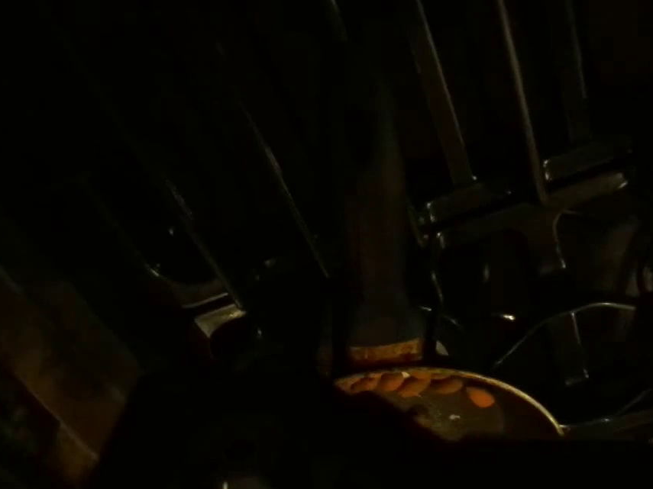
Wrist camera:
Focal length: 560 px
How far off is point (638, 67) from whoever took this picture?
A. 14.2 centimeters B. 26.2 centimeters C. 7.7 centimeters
B
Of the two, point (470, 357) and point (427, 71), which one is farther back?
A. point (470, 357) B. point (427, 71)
A
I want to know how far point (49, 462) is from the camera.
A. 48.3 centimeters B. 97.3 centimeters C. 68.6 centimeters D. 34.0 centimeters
D
